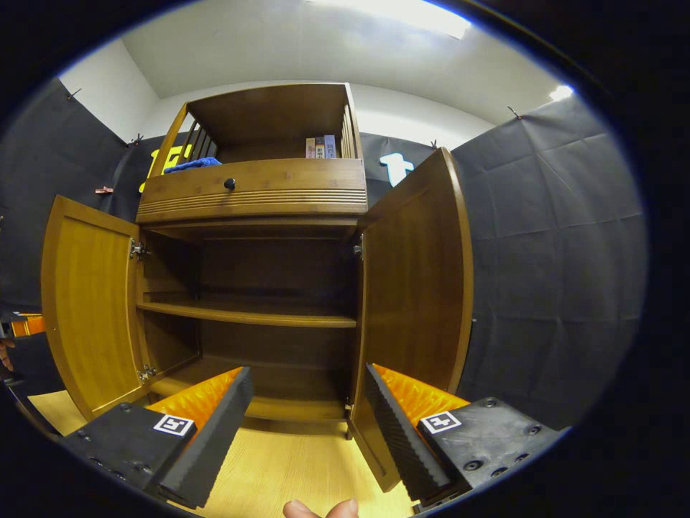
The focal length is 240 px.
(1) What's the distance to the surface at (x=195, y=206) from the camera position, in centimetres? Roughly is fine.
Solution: 42 centimetres from the camera.
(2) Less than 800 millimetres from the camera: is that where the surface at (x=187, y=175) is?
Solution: yes
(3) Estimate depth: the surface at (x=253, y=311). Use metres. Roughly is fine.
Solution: I'd say 0.51 metres.
